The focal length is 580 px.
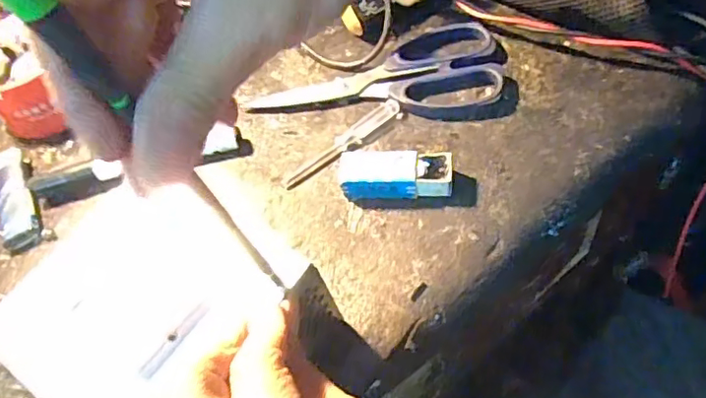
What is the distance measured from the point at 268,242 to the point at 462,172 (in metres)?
0.127

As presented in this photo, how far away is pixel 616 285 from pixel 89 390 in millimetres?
415

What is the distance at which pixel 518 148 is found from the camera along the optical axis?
0.357 m

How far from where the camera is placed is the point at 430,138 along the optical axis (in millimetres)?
377

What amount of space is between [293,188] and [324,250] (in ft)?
0.166

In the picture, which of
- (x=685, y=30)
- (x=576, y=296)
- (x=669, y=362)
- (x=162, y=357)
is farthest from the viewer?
(x=576, y=296)

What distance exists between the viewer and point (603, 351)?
44.9 centimetres

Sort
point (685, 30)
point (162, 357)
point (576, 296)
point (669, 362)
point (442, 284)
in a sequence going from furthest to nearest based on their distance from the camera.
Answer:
point (576, 296) > point (669, 362) > point (685, 30) > point (442, 284) > point (162, 357)

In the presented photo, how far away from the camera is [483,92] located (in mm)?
390

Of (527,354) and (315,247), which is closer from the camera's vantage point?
(315,247)

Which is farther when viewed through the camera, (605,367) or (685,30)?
(605,367)

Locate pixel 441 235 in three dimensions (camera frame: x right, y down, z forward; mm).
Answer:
(53, 22, 338)

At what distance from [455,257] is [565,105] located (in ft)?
0.425

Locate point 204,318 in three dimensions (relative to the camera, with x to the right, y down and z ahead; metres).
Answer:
(-0.063, 0.051, 0.255)

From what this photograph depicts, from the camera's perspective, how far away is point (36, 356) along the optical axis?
0.258 meters

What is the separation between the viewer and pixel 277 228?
364 mm

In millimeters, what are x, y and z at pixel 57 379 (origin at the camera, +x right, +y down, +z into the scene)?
(-120, 73, 251)

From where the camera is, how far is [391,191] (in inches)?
13.89

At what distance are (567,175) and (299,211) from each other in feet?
0.547

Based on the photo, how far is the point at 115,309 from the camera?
10.37 inches

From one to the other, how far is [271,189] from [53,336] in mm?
154

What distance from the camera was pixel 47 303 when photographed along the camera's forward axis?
27.0 cm
